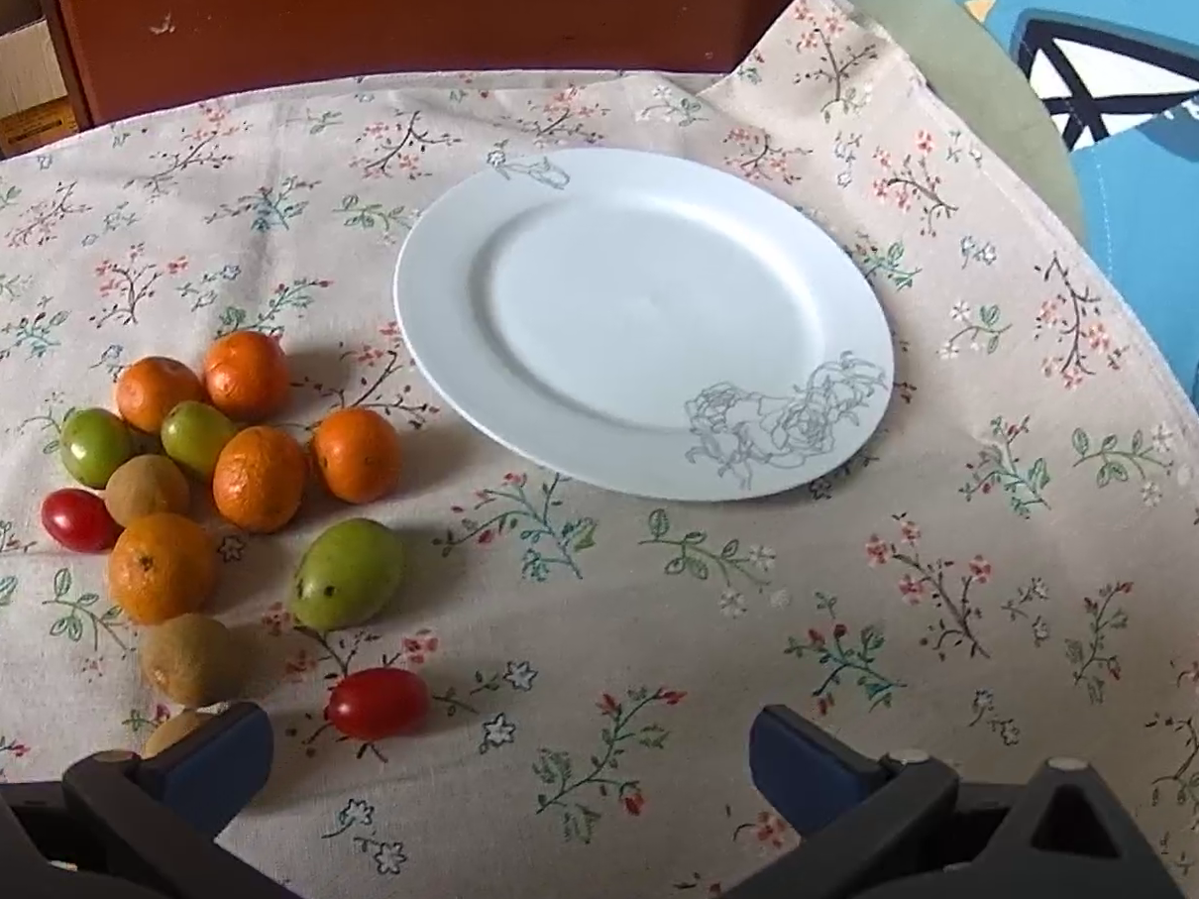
Say which is nearer to the lens: the floral cloth at (1034, 571) or the red oval tomato at (379, 701). Reply in plain English. -> Closer: the red oval tomato
Find the true width of the red oval tomato at (379, 701). Answer in centimetres. Reply in plain English. -> Roughly 1.9 cm.
Next: overall length of the red oval tomato at (379, 701). Answer in centimetres. Reply in plain English. -> I make the red oval tomato at (379, 701) about 2.9 cm.
the depth at the white plate in centimetres? Reply in plain English. -> 28.0 cm, roughly.
How far is the red oval tomato at (379, 701) from the white plate at (643, 325) in centimetres? Reply in plain English. -> Just about 17.9 cm.
